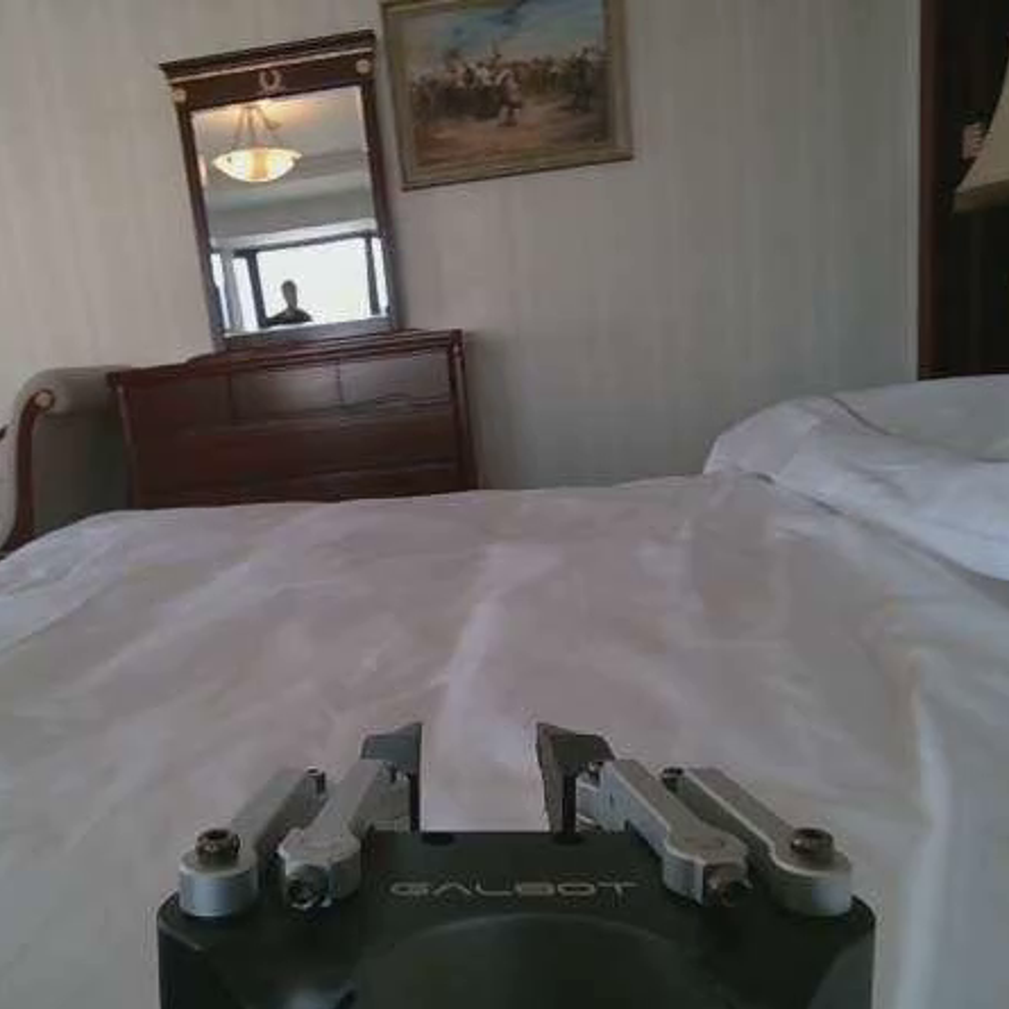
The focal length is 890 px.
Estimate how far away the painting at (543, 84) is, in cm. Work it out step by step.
Real size ≈ 76.8 cm
Edge pixels: (395, 94), (624, 80)
Size in pixels = √((624 - 395)² + (94 - 80)²) = 229 px
Distance = focal length × real size / size in pixels = 890 × 76.8 / 229 = 298.5 cm
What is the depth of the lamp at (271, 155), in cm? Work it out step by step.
Real size ≈ 22.6 cm
Edge pixels: (234, 135), (292, 166)
Size in pixels = √((292 - 234)² + (166 - 135)²) = 66 px
Distance = focal length × real size / size in pixels = 890 × 22.6 / 66 = 304.8 cm
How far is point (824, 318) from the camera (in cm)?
305.8
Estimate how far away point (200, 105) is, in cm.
303.0
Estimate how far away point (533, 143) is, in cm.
301.2
